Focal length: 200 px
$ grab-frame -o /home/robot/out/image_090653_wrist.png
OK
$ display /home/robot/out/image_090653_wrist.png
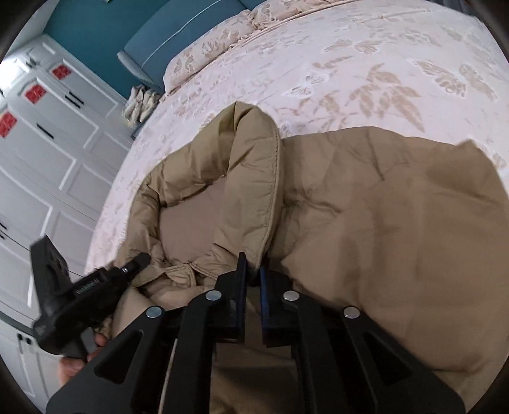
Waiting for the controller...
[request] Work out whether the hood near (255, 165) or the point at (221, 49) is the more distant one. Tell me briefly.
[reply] The point at (221, 49) is farther.
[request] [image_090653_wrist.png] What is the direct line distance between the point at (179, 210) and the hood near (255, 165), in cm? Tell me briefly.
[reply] About 12.7 centimeters.
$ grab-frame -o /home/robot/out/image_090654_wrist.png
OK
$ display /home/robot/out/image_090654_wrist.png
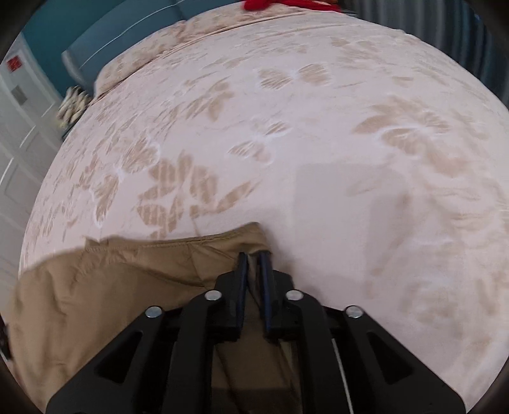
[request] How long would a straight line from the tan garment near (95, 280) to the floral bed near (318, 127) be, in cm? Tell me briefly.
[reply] That's roughly 28.2 centimeters.
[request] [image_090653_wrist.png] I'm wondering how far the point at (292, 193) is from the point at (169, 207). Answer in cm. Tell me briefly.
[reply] My estimate is 17.1 centimeters.
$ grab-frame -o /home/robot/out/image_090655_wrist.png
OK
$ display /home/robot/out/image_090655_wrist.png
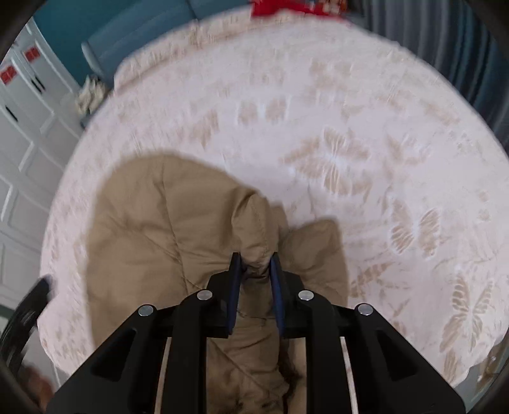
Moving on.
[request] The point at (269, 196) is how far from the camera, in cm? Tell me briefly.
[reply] 28.3 centimeters.
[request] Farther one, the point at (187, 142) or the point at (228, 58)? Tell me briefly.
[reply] The point at (228, 58) is further away.
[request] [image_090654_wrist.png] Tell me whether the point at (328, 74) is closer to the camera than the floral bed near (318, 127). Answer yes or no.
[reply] no
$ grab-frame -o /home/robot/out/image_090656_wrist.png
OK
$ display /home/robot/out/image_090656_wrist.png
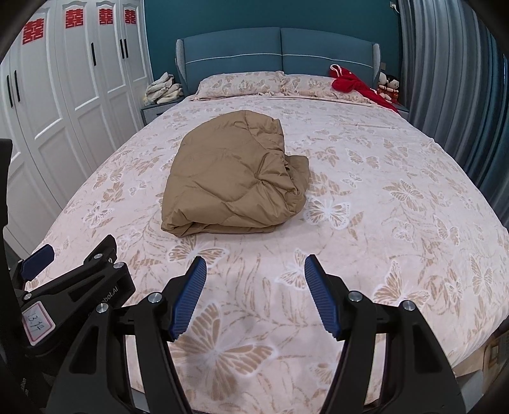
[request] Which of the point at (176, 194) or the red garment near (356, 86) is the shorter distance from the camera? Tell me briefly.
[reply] I'd say the point at (176, 194).
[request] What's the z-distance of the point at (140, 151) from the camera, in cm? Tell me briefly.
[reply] I'd say 69.9 centimeters.
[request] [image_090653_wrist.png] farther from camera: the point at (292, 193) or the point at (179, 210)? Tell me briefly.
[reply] Probably the point at (179, 210).
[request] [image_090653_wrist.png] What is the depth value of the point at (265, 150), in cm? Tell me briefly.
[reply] Somewhere near 13.1 centimeters.
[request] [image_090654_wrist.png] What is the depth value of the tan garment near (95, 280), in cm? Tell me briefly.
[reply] 14.7 centimeters or so.
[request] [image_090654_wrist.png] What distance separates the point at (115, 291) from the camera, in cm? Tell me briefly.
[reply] I'd estimate 13.4 centimeters.
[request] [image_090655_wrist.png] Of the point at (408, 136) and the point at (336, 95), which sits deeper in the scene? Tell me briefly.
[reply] The point at (336, 95) lies farther out.
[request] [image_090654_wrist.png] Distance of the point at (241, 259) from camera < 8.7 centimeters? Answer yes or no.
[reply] no
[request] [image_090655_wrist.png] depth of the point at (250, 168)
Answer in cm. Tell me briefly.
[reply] Looks like 31.6 centimeters.
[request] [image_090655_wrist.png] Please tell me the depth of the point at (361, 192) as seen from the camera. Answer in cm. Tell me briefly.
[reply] Its depth is about 24.9 centimeters.
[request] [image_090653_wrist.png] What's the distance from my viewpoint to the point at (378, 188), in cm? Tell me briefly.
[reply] The point at (378, 188) sits about 9.2 centimeters away.
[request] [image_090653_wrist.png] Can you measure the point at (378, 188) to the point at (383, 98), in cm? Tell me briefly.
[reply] Around 13.4 centimeters, point to point.
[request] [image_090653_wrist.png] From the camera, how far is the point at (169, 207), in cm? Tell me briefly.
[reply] 23.5 centimeters.
